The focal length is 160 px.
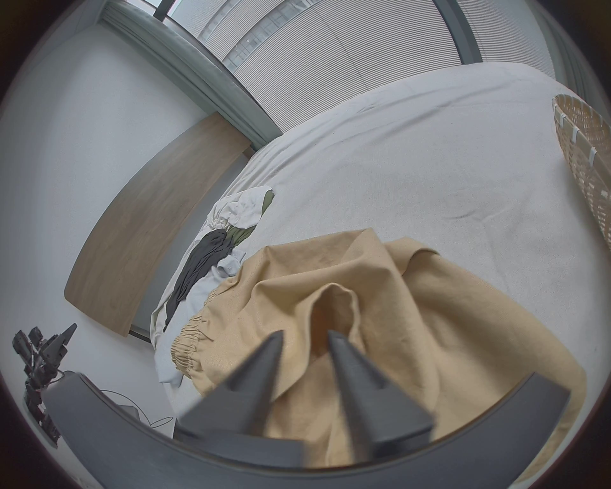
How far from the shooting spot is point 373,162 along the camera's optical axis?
0.856 ft

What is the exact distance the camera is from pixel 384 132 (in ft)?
0.96

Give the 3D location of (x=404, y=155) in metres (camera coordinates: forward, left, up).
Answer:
(0.222, -0.162, 0.145)

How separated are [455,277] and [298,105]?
1276 mm

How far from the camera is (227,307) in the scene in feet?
0.49

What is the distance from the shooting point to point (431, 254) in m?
0.10

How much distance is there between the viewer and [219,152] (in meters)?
0.96

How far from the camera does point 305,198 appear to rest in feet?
1.08

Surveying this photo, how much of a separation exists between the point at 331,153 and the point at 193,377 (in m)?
0.49

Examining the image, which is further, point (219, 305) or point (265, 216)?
point (265, 216)

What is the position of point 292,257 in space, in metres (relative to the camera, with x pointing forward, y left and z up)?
(0.171, 0.013, -0.013)

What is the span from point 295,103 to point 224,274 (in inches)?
46.08

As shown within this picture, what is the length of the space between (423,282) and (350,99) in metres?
1.01

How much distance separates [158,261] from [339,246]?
3.032ft

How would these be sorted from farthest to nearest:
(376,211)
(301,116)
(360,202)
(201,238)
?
(301,116)
(201,238)
(360,202)
(376,211)

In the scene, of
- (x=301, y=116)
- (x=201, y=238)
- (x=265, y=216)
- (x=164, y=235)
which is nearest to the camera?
(x=265, y=216)

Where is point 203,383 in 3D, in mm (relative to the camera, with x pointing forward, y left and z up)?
(112, 97, -131)

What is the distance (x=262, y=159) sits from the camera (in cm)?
85.2

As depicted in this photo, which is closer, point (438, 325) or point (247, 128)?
point (438, 325)

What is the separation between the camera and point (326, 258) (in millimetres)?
157

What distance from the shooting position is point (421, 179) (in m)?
0.18

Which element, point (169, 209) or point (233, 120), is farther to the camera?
point (233, 120)

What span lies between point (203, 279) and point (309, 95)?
118.4 cm
